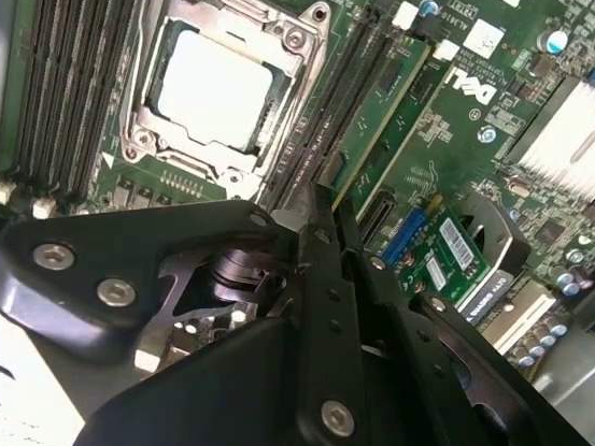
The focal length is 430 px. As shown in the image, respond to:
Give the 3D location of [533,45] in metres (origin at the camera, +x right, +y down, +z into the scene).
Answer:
(0.100, -0.075, 0.181)

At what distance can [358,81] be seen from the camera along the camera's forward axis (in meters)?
0.19

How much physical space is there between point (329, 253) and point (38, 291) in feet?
0.25

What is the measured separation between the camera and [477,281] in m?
0.15

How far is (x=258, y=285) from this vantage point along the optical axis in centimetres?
11.7

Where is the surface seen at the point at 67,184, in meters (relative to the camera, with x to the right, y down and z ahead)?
(-0.118, -0.020, 0.217)

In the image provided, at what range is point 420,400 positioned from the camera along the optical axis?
0.254 ft

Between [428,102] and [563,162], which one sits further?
[563,162]

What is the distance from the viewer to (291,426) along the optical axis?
0.205 ft

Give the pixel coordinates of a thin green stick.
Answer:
[387,111]

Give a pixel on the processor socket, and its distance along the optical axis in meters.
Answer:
[214,91], 0.188 meters

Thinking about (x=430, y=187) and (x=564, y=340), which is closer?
(x=430, y=187)

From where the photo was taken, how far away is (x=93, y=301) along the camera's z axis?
0.228ft

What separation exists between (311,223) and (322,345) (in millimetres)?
64

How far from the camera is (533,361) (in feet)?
0.82

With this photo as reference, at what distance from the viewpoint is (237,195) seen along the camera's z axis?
8.62 inches

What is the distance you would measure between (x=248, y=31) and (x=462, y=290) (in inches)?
5.28

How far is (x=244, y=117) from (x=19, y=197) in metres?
0.12

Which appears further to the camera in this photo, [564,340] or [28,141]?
[564,340]
